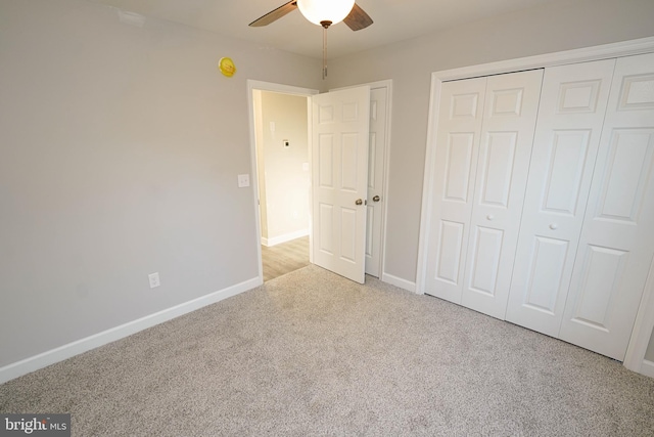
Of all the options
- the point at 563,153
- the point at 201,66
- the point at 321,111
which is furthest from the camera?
the point at 321,111

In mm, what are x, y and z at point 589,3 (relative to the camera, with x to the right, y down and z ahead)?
(1591, -1303, 1729)

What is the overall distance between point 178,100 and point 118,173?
713 mm

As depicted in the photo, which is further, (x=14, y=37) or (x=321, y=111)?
(x=321, y=111)

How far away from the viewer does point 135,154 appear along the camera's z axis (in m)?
2.10

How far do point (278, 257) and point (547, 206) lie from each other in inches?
116

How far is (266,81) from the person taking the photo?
271cm

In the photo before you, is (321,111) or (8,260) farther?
(321,111)

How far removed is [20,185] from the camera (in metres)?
1.72

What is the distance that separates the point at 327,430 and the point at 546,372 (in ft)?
4.86

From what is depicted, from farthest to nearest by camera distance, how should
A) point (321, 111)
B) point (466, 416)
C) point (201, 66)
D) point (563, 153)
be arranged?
point (321, 111) → point (201, 66) → point (563, 153) → point (466, 416)

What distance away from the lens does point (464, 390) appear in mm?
1718

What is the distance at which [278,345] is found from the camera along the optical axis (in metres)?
2.13

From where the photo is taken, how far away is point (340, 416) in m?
1.56

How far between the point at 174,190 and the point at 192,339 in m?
1.19

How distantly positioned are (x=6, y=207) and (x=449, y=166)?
3094mm

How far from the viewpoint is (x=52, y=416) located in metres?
1.57

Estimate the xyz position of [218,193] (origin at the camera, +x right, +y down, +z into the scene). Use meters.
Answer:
(-0.99, -0.22, 2.60)

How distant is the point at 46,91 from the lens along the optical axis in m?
1.73

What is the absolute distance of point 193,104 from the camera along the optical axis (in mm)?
2312

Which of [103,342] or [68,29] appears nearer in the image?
[68,29]

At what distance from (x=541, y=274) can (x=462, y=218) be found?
70 centimetres

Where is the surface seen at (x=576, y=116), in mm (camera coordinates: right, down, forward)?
(1646, -673, 1876)
